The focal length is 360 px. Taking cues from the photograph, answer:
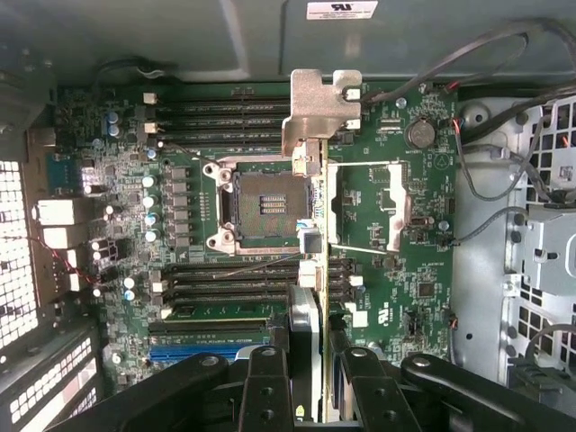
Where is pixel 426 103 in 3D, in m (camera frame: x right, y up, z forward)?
(0.106, 0.089, 0.267)

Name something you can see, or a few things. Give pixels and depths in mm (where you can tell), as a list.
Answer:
- gpu (307, 269)
- green motherboard (396, 269): 283 mm
- empty CPU socket (261, 202): 271 mm

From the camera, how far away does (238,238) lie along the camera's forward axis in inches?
10.76

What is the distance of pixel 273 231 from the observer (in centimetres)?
27.4

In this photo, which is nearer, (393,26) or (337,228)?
(393,26)

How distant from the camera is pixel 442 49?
20.5cm

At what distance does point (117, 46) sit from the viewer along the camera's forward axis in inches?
7.82

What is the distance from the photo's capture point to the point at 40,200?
0.799ft

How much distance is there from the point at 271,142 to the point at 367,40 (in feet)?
0.329

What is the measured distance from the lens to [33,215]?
239 millimetres

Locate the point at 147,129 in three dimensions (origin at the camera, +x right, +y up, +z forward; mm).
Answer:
(-98, 64, 246)

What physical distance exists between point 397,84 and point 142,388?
25.4 centimetres

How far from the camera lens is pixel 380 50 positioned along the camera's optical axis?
0.683 feet

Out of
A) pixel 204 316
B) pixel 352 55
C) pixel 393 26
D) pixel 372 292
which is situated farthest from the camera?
pixel 372 292

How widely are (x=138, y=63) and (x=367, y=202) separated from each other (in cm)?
18.7

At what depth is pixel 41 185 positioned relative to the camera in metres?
0.247

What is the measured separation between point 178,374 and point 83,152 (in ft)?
0.768
